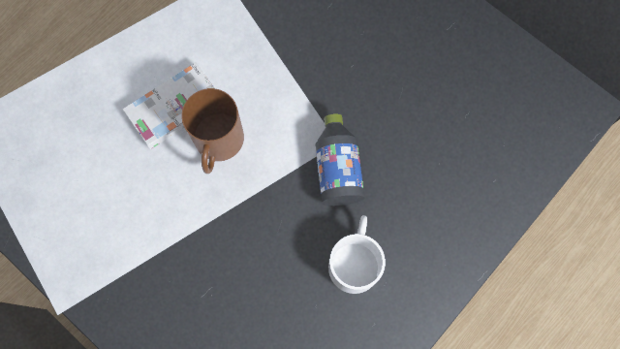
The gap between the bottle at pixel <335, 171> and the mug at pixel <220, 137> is 12.1 centimeters.
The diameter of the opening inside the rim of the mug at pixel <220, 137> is 8.3 centimeters.
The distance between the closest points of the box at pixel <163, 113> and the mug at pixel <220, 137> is 0.7 centimeters.
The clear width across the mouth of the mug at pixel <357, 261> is 7.5 centimeters.
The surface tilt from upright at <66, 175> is 90 deg.
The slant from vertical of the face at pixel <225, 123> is 90 deg.
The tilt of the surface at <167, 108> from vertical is 90 deg.
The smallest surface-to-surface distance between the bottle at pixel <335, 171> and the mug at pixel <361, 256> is 2.9 centimeters.
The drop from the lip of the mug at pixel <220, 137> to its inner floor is 10.5 centimeters.
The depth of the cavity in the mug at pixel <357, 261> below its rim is 6.7 centimeters.
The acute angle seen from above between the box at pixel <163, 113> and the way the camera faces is 53 deg.
